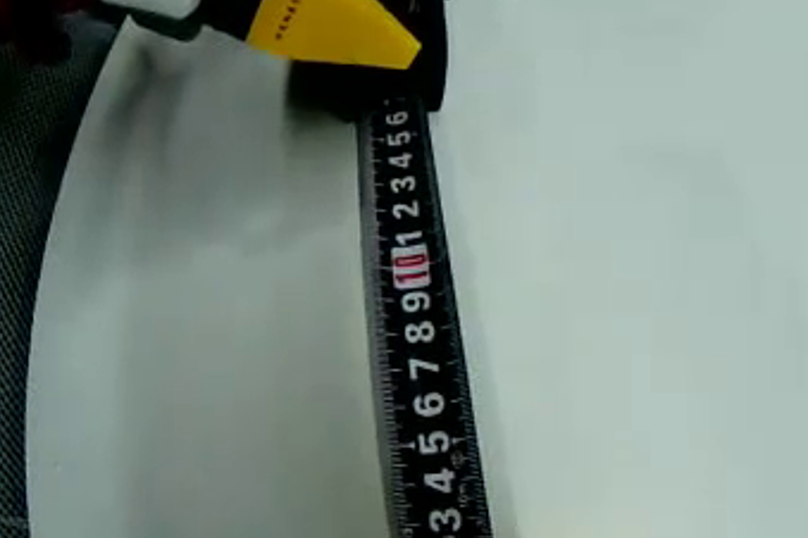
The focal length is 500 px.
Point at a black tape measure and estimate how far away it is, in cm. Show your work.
Position in the image: (430, 448)
Opposite edges: (376, 377), (463, 364)
Span in pixels = sqrt((463 - 376)**2 + (377 - 364)**2) = 88 px
Actual span ~ 2.2 cm
Depth = focal length * actual span / span in pixels = 500 * 2.2 / 88 = 12.5 cm
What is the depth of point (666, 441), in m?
0.14
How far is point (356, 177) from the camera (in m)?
0.17
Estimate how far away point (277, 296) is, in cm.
15.6
